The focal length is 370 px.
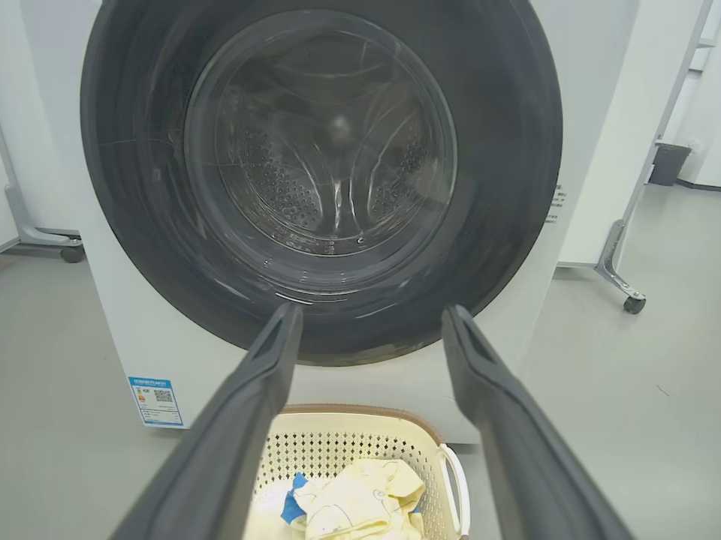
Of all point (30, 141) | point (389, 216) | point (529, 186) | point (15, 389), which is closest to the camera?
point (529, 186)

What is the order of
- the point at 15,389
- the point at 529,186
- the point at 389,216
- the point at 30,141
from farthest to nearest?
the point at 30,141
the point at 15,389
the point at 389,216
the point at 529,186

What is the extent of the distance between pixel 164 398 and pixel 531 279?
0.559 metres

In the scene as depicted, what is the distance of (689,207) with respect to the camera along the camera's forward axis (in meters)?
2.188

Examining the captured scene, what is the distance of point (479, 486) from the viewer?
0.577 m

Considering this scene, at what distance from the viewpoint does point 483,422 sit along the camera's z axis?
0.080 metres

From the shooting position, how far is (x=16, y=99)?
92.8 cm

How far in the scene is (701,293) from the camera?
119.9cm

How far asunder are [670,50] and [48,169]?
67.42 inches

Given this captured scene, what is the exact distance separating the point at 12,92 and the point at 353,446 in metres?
1.209

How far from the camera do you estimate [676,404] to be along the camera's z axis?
2.480 ft

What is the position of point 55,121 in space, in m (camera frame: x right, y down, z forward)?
(-0.317, -0.155, 0.374)

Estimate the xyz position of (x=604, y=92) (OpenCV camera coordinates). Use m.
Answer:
(0.245, -0.179, 0.354)

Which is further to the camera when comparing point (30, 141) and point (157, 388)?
point (30, 141)

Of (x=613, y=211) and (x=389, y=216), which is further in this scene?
(x=613, y=211)

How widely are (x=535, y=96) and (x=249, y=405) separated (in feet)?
1.152

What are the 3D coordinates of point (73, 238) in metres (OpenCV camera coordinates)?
(-0.875, -0.097, 1.120)

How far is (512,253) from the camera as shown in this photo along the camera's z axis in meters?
0.395

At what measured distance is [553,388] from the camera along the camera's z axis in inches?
30.63

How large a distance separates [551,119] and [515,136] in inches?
1.33

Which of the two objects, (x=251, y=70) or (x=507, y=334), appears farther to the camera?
(x=507, y=334)

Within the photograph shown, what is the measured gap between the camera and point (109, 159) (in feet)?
1.231

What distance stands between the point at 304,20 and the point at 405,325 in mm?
340
